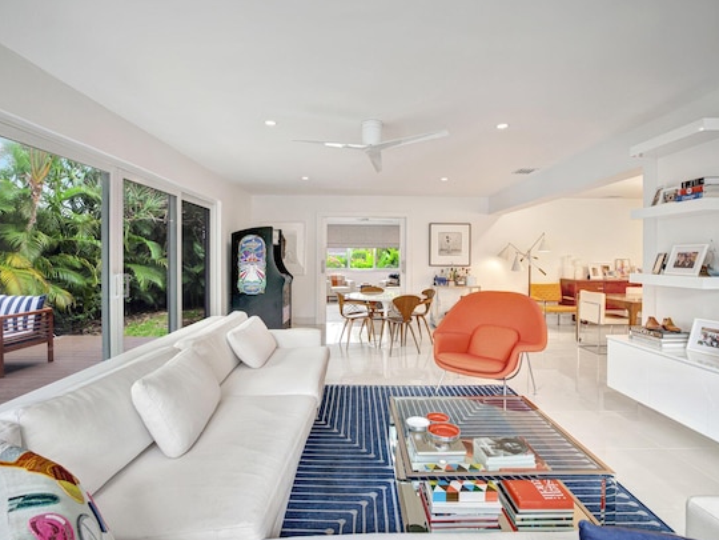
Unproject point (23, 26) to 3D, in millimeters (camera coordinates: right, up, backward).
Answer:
(-1671, 1211, -1957)

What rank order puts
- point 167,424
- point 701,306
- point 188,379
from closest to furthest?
1. point 167,424
2. point 188,379
3. point 701,306

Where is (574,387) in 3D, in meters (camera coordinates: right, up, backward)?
(2.08, -1.13, -3.81)

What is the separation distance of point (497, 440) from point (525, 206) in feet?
15.9

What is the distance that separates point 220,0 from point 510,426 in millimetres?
2597

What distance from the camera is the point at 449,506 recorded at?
1.46 meters

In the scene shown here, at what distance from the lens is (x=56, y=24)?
195 centimetres

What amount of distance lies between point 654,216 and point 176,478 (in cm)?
361

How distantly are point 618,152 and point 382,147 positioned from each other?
2.34 m

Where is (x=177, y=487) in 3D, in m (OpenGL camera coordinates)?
(-0.66, -0.79, -1.44)

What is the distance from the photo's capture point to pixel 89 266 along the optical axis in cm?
305

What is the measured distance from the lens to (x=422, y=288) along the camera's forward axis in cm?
742

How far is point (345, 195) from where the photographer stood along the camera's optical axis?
725 centimetres

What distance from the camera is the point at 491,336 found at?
3539 mm

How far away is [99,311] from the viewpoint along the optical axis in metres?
3.18

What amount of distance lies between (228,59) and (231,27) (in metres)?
0.35

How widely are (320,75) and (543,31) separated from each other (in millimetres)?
1300

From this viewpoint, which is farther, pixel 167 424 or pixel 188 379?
pixel 188 379

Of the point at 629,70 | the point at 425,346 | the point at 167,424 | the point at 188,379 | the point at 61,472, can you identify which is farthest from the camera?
the point at 425,346

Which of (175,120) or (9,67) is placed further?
(175,120)

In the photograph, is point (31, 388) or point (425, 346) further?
point (425, 346)

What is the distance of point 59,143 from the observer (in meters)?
2.68

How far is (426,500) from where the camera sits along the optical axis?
1.57 m
